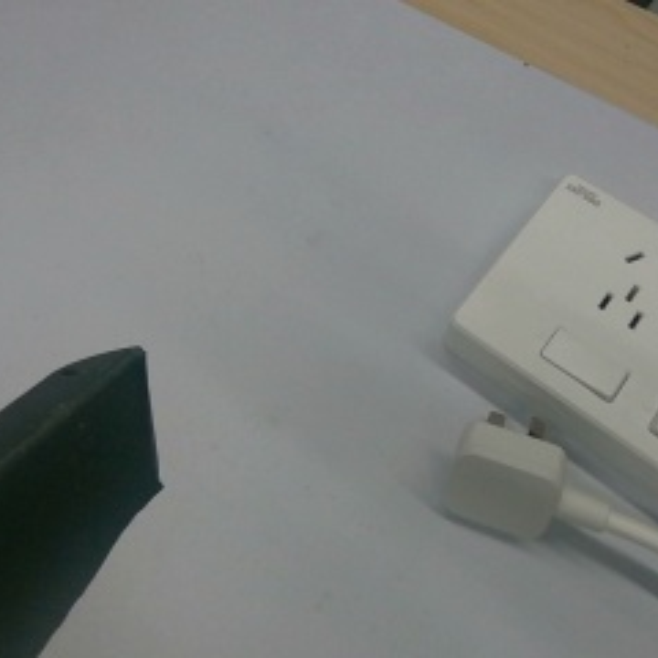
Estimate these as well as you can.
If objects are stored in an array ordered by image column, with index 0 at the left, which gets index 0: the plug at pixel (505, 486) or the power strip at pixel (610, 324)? The plug.
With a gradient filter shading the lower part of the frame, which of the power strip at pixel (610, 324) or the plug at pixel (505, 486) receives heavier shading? The plug.
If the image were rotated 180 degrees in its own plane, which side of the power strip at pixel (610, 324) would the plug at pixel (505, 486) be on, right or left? Right.
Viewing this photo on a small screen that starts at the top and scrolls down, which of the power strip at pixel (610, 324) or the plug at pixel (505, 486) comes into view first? The power strip.
